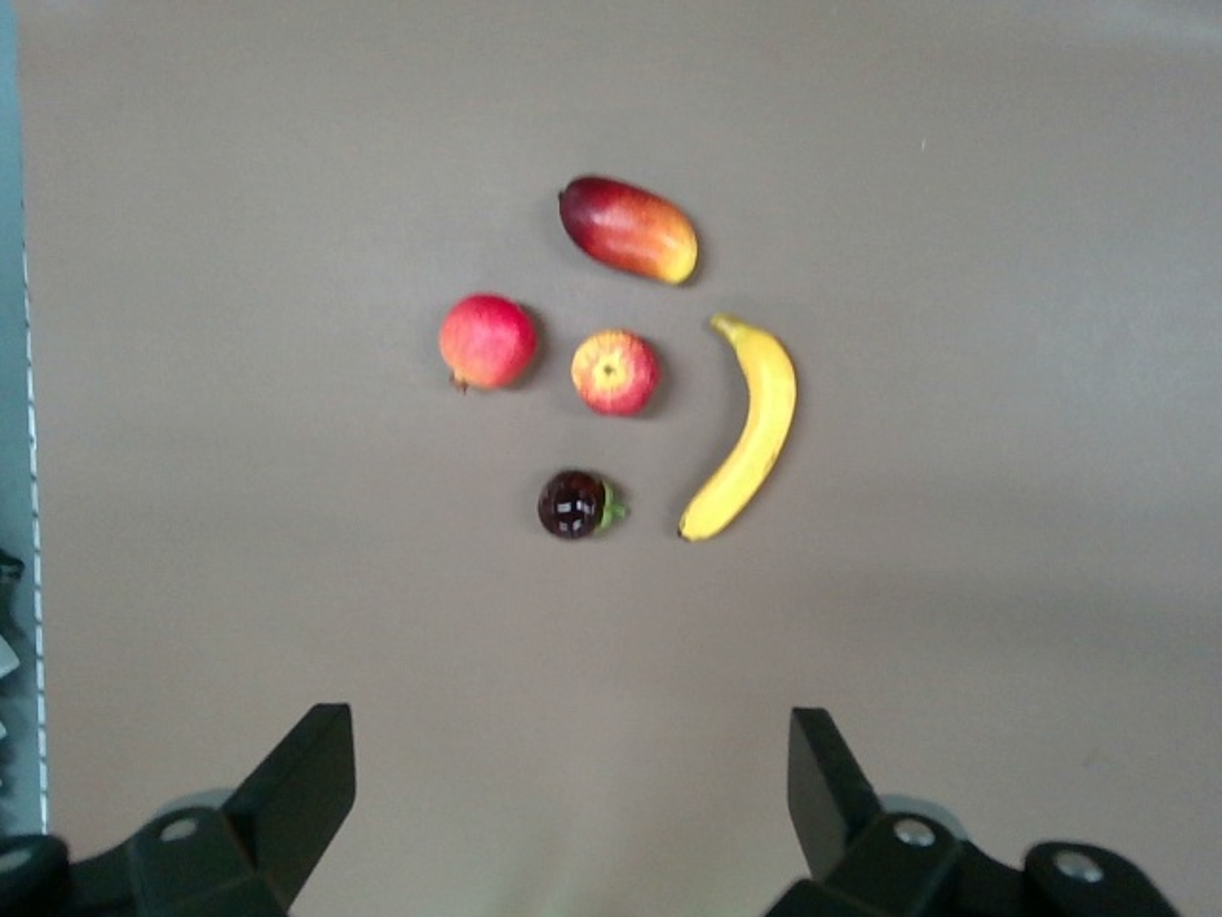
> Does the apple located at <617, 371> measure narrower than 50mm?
No.
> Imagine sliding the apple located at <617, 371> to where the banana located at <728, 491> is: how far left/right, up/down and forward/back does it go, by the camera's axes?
Right 90mm, down 96mm and forward 16mm.
